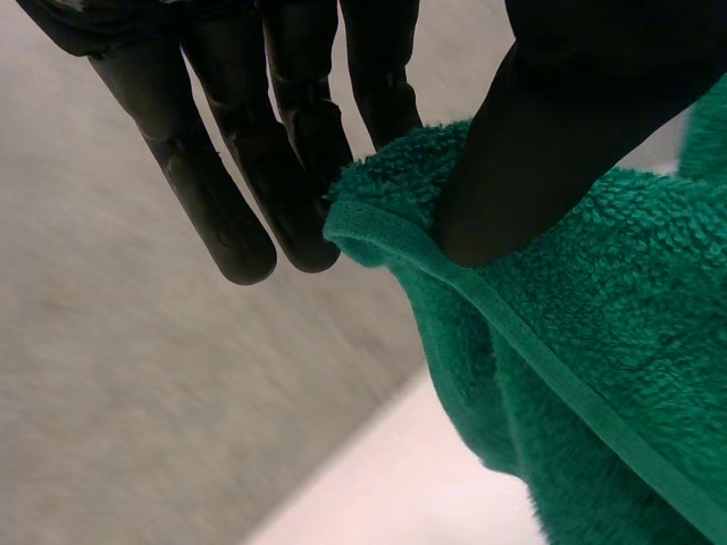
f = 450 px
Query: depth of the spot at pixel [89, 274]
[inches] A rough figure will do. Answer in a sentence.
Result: Seen from the camera, the spot at pixel [89, 274] lies at a depth of 22 in.
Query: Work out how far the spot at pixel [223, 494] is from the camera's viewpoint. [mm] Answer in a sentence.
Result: The distance from the camera to the spot at pixel [223, 494] is 593 mm.
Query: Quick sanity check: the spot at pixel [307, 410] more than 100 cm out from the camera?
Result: No.
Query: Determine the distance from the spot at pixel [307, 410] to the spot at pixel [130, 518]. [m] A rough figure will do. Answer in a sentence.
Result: A straight line from the spot at pixel [307, 410] to the spot at pixel [130, 518] would be 0.25 m long.
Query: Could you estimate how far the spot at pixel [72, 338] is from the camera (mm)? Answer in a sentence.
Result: In this image, the depth of the spot at pixel [72, 338] is roughly 546 mm.
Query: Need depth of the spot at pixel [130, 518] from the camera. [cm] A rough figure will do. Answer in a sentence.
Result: From the viewpoint of this photo, the spot at pixel [130, 518] is 55 cm away.
